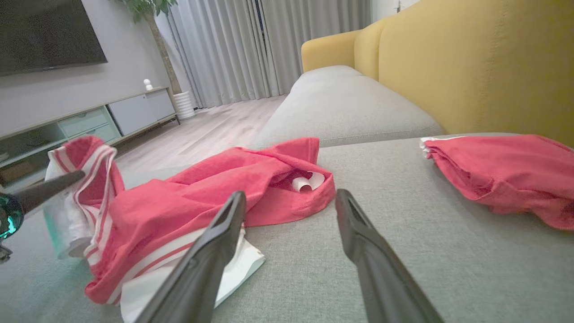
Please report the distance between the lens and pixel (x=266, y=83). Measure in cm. 362.6 cm from the camera.
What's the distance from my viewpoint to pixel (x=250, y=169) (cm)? I'd say 26.9 cm.
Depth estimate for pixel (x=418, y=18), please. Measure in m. 0.752 m, roughly.
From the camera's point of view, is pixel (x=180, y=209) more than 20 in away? no
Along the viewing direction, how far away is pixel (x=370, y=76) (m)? I'd estimate 1.602 m.
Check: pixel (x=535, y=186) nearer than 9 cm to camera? no
